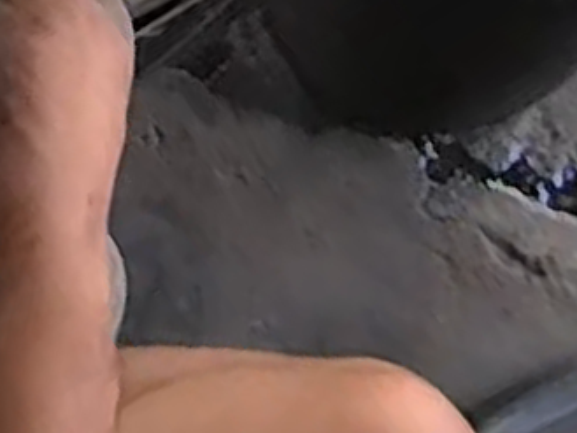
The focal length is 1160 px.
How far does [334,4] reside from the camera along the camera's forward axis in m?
1.03

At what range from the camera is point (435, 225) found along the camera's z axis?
1.04 m

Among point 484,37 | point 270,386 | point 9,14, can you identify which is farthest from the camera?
point 484,37

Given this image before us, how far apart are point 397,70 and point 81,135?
2.267ft

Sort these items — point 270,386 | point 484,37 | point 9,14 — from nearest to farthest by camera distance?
point 9,14 → point 270,386 → point 484,37

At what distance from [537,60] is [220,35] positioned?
0.27 meters

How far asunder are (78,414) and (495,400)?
0.68 metres

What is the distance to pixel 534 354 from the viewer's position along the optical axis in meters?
1.01

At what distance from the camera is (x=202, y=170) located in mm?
1030

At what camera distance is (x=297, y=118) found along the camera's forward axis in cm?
104.0

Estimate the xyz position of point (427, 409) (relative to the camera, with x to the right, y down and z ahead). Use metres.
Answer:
(0.056, 0.081, 0.528)

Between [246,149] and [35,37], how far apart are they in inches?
27.37

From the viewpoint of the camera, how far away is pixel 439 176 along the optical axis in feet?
3.47

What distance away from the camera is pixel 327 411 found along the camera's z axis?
51.8cm

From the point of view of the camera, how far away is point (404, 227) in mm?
1031

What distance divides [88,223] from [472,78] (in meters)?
0.69

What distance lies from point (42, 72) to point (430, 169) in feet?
2.43

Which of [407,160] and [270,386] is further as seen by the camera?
[407,160]

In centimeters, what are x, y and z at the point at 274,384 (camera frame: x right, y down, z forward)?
(-0.8, 7.4, 53.6)

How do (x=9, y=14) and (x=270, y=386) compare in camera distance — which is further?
(x=270, y=386)

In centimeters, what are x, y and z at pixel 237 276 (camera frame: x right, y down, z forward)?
(-4.4, 5.0, 100.2)

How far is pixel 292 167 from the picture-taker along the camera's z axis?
3.390 feet
